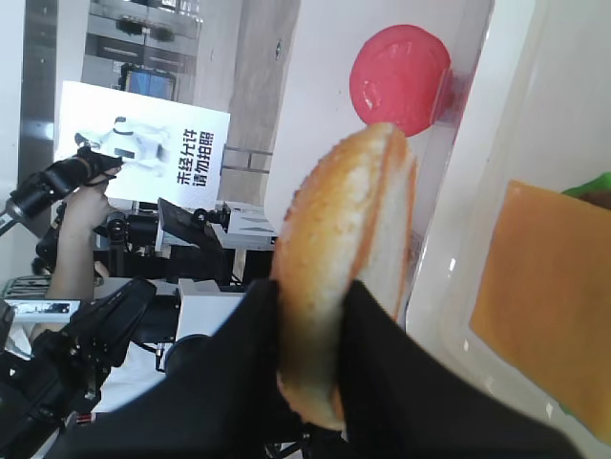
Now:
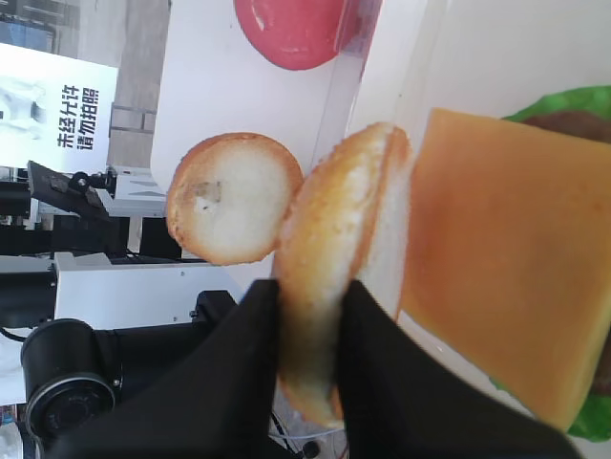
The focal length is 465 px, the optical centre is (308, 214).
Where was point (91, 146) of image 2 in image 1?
[204, 183]
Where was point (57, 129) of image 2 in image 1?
[177, 168]
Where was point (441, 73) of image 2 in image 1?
[523, 143]
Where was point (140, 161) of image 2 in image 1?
[245, 197]
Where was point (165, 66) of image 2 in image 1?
[280, 121]
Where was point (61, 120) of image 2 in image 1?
[181, 160]
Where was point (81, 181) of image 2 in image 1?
[201, 216]
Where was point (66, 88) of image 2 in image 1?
[186, 132]
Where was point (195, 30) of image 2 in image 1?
[308, 92]
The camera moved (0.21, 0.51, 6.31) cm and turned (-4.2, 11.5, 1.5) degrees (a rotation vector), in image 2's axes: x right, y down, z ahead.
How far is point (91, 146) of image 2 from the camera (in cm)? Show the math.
In image 1: (204, 183)
Lens distortion: small
Without the rotation = (204, 183) rotated by (4.2, -11.5, -1.5) degrees = (97, 149)
Parallax in x = 97 − 91 = 6 px, too small to triangulate
Depth ≈ 274.0 cm
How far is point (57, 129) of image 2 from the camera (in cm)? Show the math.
In image 1: (177, 168)
Lens distortion: small
Without the rotation = (177, 168) rotated by (4.2, -11.5, -1.5) degrees = (65, 133)
Parallax in x = 65 − 57 = 8 px, too small to triangulate
Depth ≈ 262.6 cm
